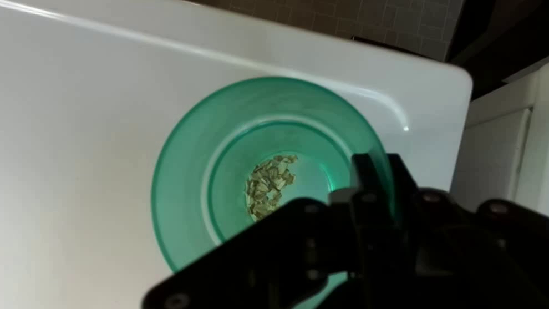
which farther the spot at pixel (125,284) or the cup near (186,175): the spot at pixel (125,284)
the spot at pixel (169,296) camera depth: 8.9cm
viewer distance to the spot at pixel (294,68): 31.3cm
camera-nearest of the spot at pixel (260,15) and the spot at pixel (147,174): the spot at pixel (147,174)
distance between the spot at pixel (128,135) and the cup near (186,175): 16.0cm
